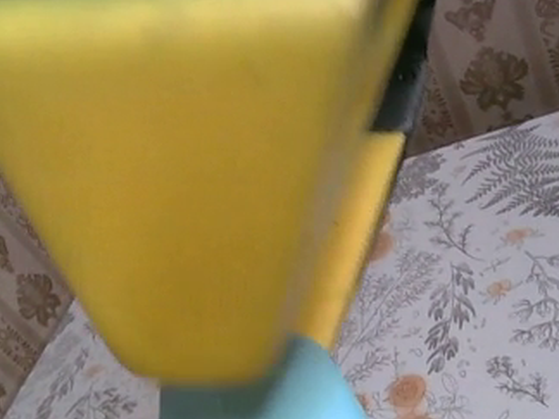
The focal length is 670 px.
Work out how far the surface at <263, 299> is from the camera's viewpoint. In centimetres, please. 5.7 cm
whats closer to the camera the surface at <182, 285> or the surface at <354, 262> the surface at <182, 285>
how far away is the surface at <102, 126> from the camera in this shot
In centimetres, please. 5.1 cm
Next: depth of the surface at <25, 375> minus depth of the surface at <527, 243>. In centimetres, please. 25.4 cm
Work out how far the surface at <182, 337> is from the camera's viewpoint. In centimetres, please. 6.0 cm
